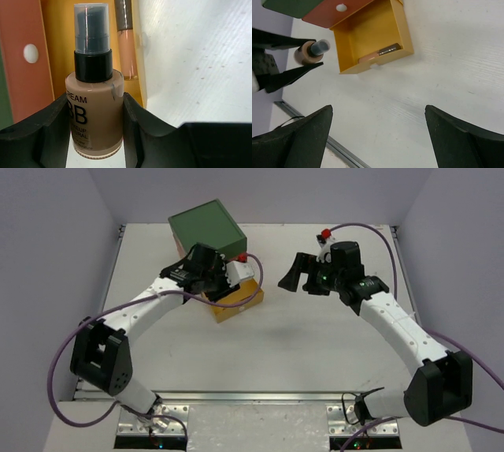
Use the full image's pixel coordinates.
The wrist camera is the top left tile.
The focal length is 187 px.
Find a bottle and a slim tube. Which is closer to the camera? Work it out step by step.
Bottle: at (93, 121), depth ≈ 10.9 cm
Slim tube: at (127, 54), depth ≈ 25.8 cm
Depths: 10.9 < 25.8
Answer: bottle
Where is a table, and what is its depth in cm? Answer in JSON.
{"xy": [188, 30], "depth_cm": 25.5}
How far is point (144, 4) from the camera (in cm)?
26.7
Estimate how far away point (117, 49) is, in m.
0.29
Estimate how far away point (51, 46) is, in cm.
32.3
